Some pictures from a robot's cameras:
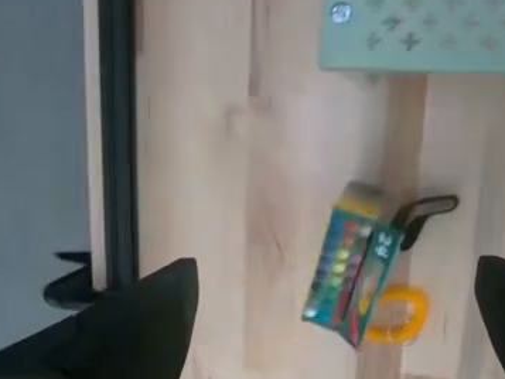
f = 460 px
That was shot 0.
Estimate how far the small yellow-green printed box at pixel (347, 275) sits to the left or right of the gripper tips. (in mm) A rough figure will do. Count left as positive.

-15

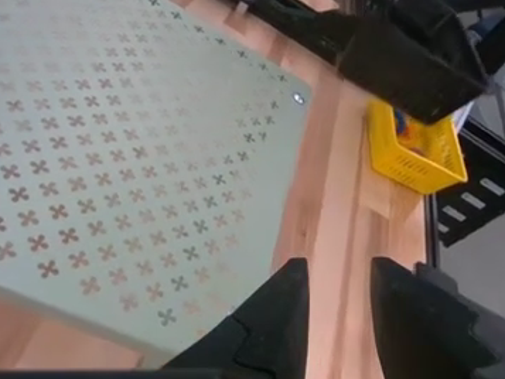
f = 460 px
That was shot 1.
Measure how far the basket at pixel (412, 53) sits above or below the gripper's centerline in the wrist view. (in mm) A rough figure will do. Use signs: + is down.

-41

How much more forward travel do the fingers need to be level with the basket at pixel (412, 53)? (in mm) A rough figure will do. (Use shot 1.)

232

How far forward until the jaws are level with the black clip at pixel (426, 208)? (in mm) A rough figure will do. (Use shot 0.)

215

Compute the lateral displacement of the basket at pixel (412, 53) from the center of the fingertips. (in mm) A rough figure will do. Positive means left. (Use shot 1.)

-65

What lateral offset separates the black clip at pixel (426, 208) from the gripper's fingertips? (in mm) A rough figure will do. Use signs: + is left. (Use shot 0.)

-80

